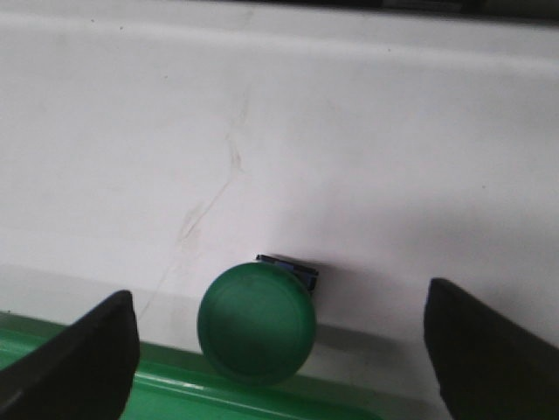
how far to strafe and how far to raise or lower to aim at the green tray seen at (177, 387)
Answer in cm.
Jog 5 cm to the left and 7 cm down.
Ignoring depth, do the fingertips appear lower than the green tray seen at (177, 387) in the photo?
No.
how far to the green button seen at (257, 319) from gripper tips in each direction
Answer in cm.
1 cm to the left, 1 cm down and 2 cm forward in the hand's frame.
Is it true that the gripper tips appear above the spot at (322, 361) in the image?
Yes.
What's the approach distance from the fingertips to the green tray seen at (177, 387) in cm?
Something like 5 cm.
